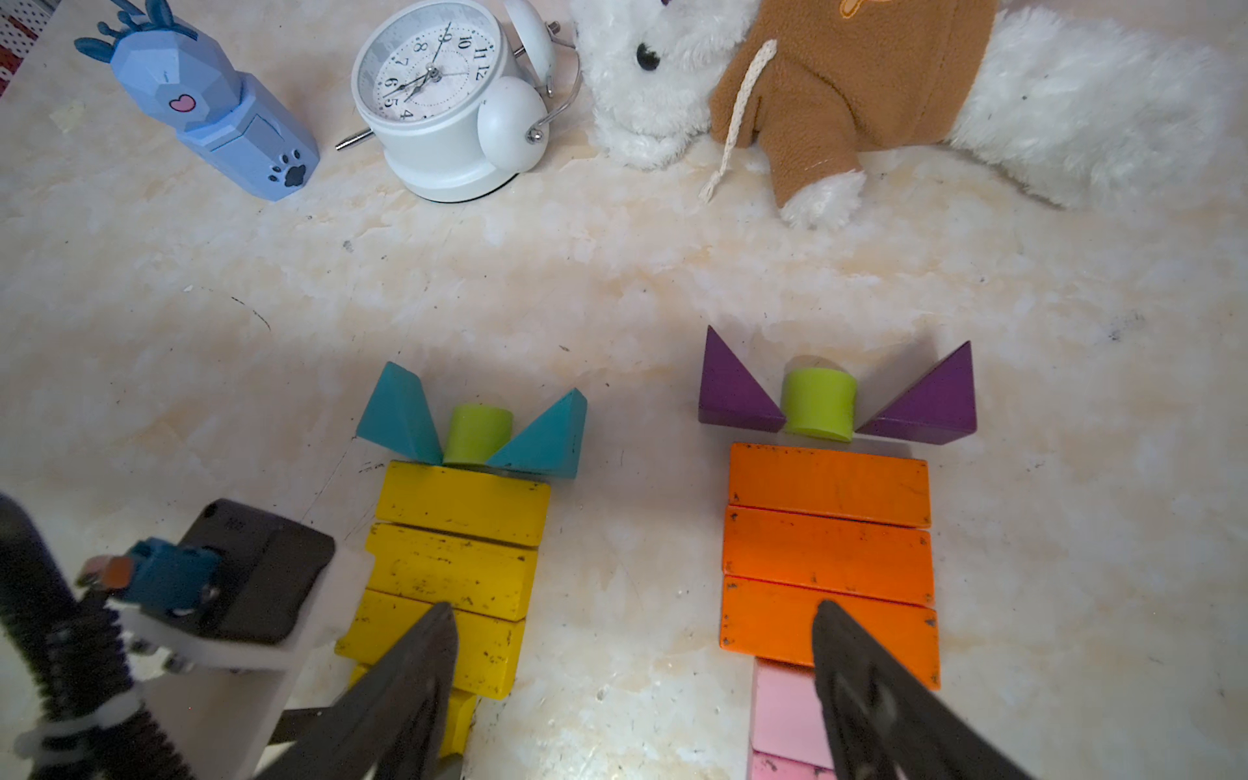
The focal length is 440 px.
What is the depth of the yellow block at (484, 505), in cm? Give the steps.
Physical size ≈ 9.2 cm
Opposite edges: (382, 488), (545, 516)
Apparent size = sqrt((545 - 382)^2 + (516 - 488)^2) = 165 px
Distance from the camera = focal length * physical size / apparent size = 440 * 9.2 / 165 = 24.5 cm
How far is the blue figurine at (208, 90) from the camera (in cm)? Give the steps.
Physical size ≈ 5.1 cm
Opposite edges: (174, 129), (231, 66)
Apparent size = sqrt((231 - 174)^2 + (129 - 66)^2) = 85 px
Distance from the camera = focal length * physical size / apparent size = 440 * 5.1 / 85 = 26.4 cm
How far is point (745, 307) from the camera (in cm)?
25.4
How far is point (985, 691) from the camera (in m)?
0.188
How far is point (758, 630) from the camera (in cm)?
19.5
